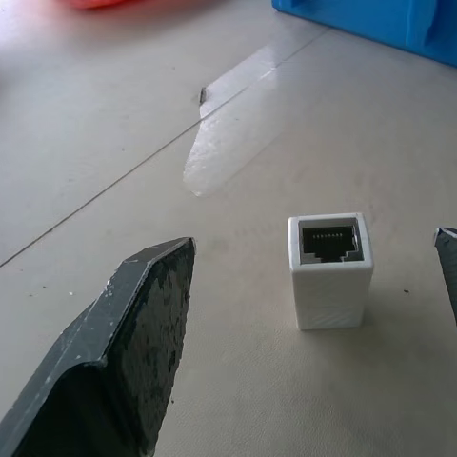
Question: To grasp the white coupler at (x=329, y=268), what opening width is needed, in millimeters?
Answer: 20 mm

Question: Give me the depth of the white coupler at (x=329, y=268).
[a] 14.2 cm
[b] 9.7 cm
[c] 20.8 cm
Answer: b

